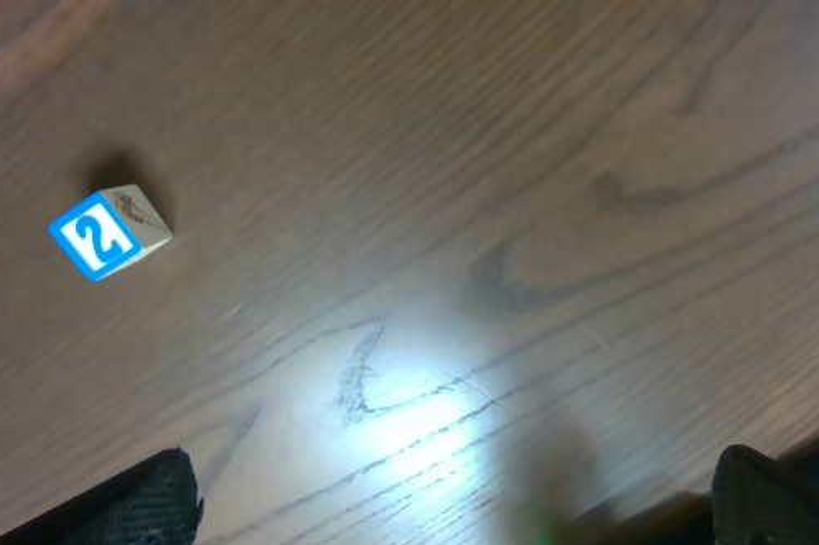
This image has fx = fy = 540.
How far laterally do the gripper fingers have to travel to be aligned with the block (centimeters)?
It's 14.3 centimetres to the left.
Determine the axial distance between the fingertips and the block. Use centimeters.
14.3 centimetres forward.
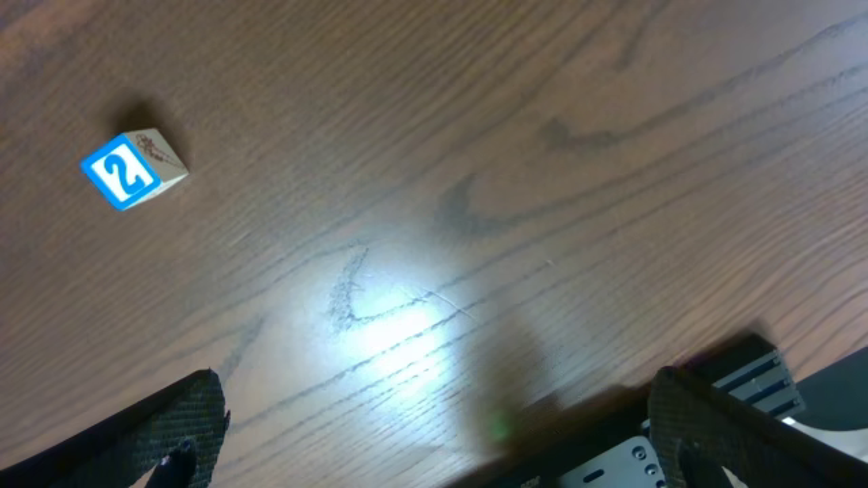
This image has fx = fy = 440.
How far laterally do the gripper fingers have to travel to be aligned with the block (centimeters)?
It's 14.9 centimetres to the left.
Determine the axial distance between the fingertips and the block. Use centimeters.
14.1 centimetres forward.
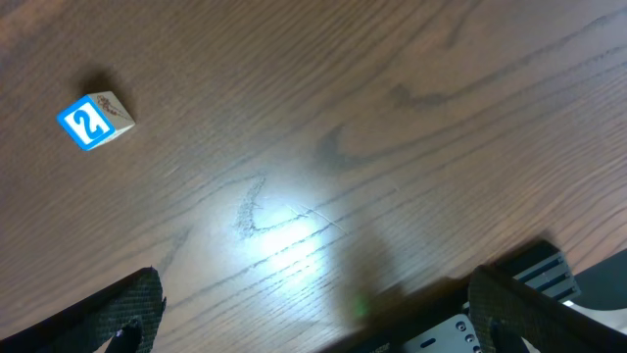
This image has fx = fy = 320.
How far laterally do the gripper fingers have to travel to be aligned with the block (centimeters)?
It's 14.9 centimetres to the left.
Determine the axial distance between the fingertips and the block. Use centimeters.
14.1 centimetres forward.
